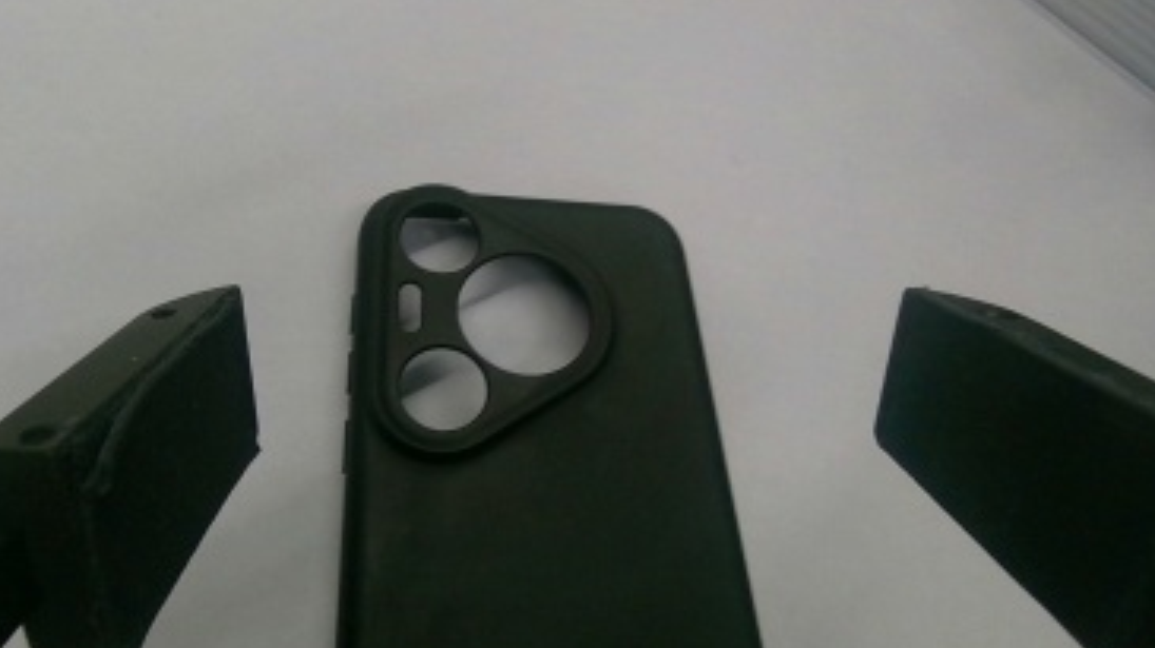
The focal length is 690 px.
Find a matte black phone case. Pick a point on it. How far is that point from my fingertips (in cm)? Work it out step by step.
Where the fingertips would meet: at (552, 352), depth ≈ 11.4 cm
Matte black phone case: at (542, 567), depth ≈ 12.4 cm
Ahead = object depth - fingertip depth = 12.4 - 11.4 = 1.0 cm
Right of the fingertips ≈ -0.1 cm
Down from the fingertips ≈ 4.0 cm
Straight-line distance = √(ahead² + right² + down²) = √(1.0² + (-0.1)² + 4.0²) = 4.1 cm
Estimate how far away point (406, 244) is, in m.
0.164
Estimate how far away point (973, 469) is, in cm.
8.2
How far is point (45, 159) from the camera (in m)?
0.160
